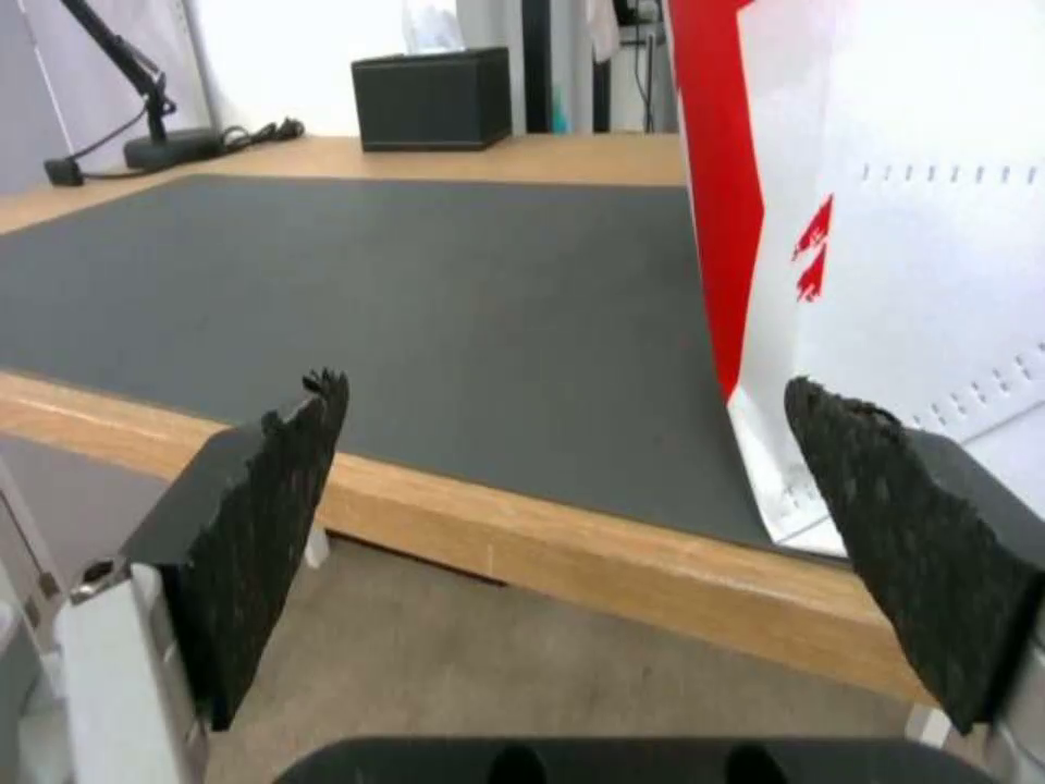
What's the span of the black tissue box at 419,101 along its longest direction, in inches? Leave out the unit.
8.7
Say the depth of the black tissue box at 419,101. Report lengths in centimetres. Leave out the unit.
73.1
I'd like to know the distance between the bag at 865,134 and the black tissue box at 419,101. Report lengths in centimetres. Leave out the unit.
67.0
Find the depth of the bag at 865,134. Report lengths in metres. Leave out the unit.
0.157
